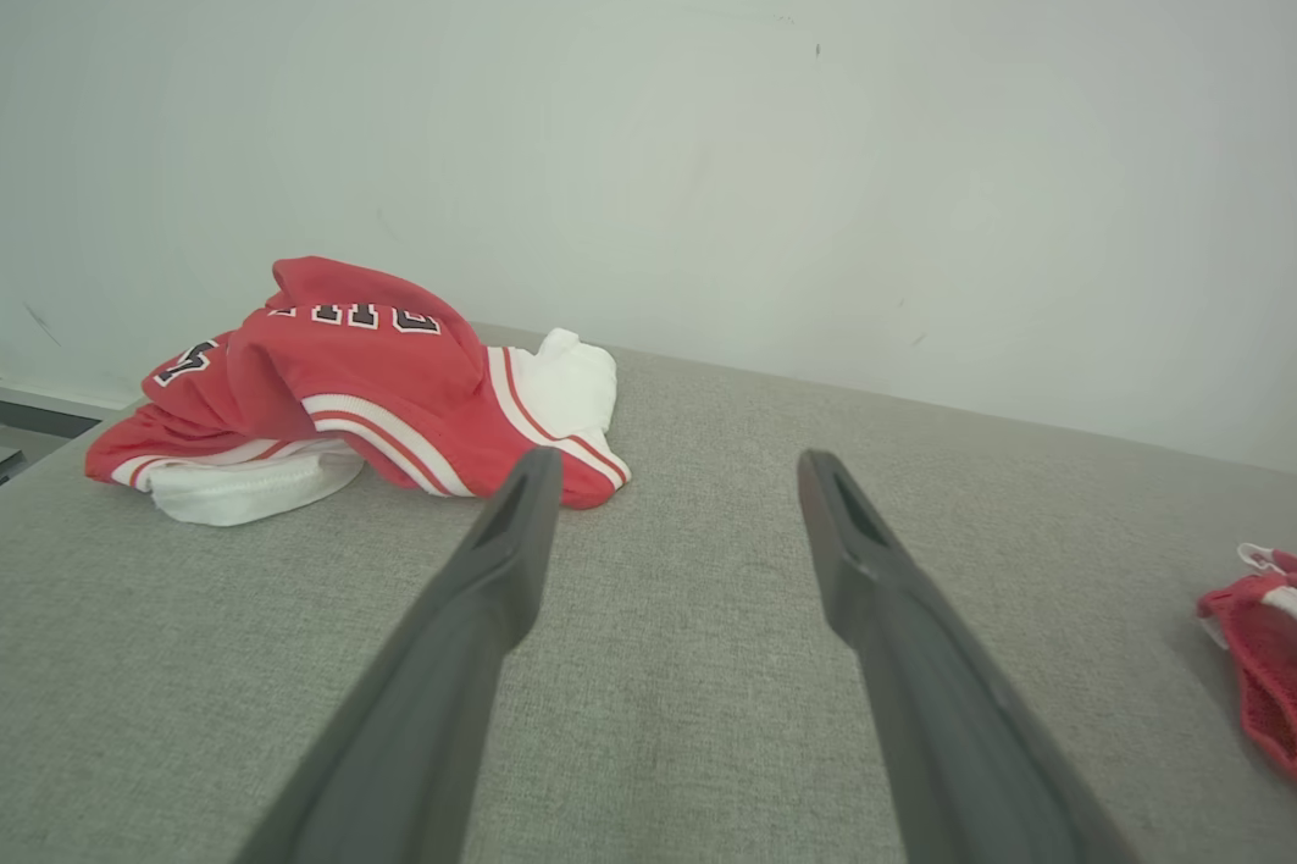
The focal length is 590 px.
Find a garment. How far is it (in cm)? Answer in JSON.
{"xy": [349, 377], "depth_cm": 24.8}
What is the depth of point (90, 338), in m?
0.707
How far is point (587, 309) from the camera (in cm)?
64.9
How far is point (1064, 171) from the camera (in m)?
0.552
